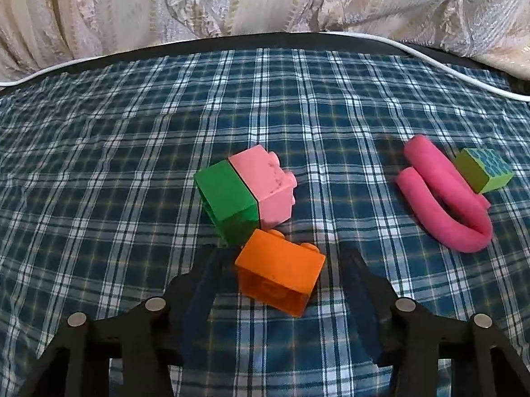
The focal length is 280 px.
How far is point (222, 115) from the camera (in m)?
0.21
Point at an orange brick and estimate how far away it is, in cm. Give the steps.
Pixel: (279, 272)
Opposite edges: (239, 253), (315, 286)
Size in pixels = √((315 - 239)² + (286 - 253)²) = 83 px
Physical size ≈ 3.2 cm
Depth = focal length · physical size / size in pixels = 280 · 3.2 / 83 = 10.8 cm
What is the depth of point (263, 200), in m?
0.12
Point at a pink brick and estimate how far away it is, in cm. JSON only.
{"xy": [267, 188], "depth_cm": 12.8}
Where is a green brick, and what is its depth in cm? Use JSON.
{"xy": [226, 204], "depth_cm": 12.2}
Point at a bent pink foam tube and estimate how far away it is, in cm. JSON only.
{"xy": [443, 200], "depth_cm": 14.6}
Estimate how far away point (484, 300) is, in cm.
11.6
